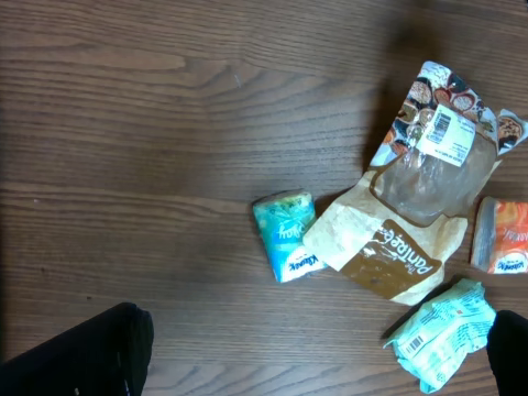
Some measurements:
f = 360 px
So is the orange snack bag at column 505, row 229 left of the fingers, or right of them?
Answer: right
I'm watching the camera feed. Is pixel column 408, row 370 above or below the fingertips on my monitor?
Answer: below
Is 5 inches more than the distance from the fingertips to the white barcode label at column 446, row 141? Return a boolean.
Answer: false
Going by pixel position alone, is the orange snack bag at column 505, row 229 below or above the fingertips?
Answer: above
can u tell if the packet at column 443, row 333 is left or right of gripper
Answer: right
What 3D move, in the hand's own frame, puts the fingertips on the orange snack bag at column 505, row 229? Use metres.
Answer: 0.186 right, 0.109 down, 0.232 forward
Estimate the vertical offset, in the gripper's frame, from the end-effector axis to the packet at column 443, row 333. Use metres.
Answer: 0.208 down
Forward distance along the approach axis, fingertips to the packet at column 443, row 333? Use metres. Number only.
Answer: 0.193
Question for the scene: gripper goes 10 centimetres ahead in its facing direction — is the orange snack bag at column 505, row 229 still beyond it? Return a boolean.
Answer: true
